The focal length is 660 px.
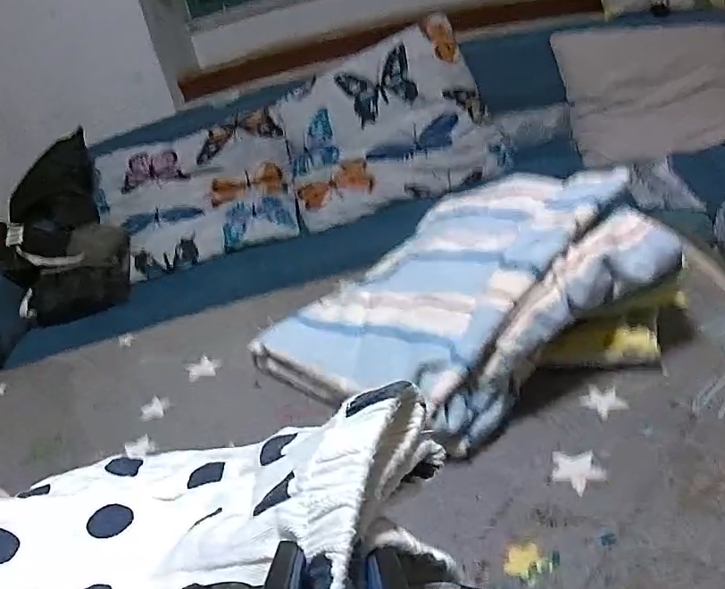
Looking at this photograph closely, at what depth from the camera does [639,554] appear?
0.235 m

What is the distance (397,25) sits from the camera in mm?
2244

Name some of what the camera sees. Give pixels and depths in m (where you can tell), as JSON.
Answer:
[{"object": "blue sofa", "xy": [172, 308]}, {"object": "folded blue striped blanket", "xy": [476, 281], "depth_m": 0.352}]

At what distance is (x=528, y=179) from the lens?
0.441 meters

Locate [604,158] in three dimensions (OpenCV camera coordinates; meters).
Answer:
(0.649, -0.381, 1.687)

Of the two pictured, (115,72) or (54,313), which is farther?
(115,72)

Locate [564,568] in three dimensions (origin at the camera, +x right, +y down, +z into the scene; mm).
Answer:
(82, 107, 240)

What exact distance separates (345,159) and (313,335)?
1424 mm

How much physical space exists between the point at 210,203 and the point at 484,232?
58.60 inches

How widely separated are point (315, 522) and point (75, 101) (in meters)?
2.182

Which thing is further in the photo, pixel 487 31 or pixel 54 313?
pixel 487 31

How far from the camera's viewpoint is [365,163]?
5.816 feet

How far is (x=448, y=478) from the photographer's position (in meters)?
0.306

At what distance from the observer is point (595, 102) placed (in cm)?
174.8

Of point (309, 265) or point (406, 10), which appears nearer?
point (309, 265)

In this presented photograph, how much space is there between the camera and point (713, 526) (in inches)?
9.26

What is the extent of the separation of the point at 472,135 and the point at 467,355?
1550 mm

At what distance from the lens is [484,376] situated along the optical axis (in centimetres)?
31.8
